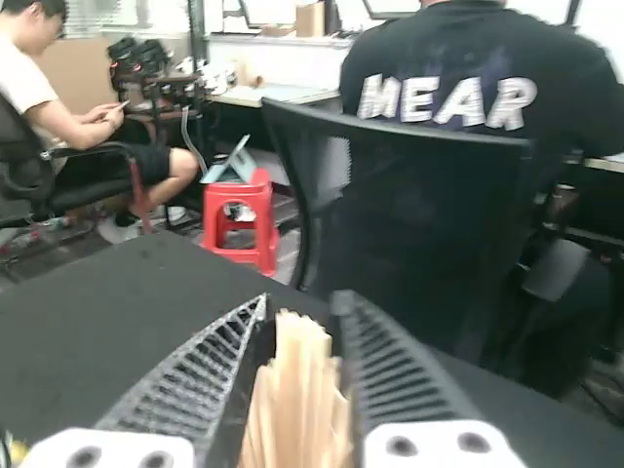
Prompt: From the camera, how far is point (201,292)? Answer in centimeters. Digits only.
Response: 54.8

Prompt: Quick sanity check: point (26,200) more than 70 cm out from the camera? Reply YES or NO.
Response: YES.

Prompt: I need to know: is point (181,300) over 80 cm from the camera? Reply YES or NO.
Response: NO.

